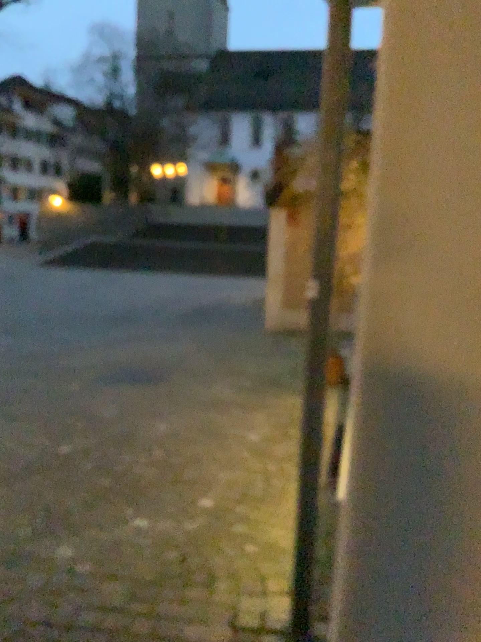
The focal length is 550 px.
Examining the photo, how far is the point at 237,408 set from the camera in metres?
4.74

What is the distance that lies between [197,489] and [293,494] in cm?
55

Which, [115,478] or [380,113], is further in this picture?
[115,478]

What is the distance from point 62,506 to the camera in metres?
3.00

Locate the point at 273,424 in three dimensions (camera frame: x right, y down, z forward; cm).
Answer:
(26, 86, 431)

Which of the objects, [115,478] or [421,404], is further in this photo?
[115,478]

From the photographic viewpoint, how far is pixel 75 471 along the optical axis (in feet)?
11.4

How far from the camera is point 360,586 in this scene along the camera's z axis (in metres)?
0.77

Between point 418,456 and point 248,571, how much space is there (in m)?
1.84

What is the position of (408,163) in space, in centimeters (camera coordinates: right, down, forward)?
(21, -19, 68)

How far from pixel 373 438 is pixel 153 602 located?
5.87ft

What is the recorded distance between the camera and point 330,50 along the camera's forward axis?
1301 mm

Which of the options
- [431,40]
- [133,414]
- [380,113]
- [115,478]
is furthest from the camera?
[133,414]

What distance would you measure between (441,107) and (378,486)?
49cm

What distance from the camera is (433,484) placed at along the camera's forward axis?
729mm

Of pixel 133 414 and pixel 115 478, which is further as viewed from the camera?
pixel 133 414

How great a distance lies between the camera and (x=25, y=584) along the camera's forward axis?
2.33 m

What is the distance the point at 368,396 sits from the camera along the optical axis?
764mm

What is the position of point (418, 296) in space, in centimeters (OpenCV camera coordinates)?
(22, -2, 69)

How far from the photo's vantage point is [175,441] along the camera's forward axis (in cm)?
400

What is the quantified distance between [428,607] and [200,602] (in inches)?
64.2

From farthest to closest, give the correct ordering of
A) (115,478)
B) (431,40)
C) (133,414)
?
(133,414) → (115,478) → (431,40)

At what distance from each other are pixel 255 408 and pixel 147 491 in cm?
170
